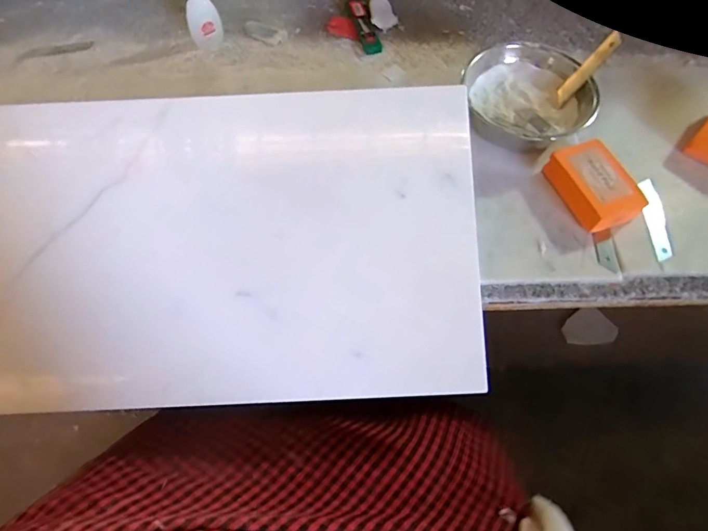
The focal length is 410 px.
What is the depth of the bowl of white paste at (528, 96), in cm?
47.7
